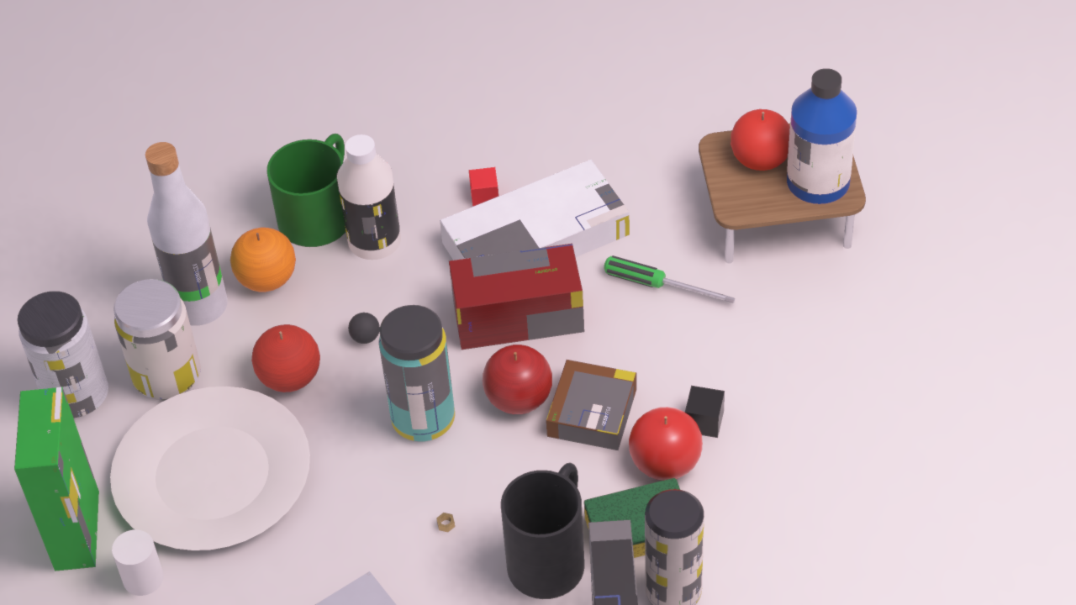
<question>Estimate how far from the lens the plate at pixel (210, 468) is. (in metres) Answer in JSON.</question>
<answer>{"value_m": 2.15}</answer>
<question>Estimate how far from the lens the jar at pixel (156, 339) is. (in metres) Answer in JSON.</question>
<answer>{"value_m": 2.13}</answer>
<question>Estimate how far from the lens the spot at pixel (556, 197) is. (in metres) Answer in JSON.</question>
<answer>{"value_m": 2.31}</answer>
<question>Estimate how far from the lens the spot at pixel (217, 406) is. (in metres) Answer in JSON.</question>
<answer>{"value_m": 2.19}</answer>
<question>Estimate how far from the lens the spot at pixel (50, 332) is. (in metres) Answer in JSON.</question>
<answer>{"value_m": 2.10}</answer>
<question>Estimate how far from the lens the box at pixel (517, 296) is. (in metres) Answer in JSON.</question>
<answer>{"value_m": 2.19}</answer>
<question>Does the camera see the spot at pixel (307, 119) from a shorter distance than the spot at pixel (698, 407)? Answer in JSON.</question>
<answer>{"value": false}</answer>
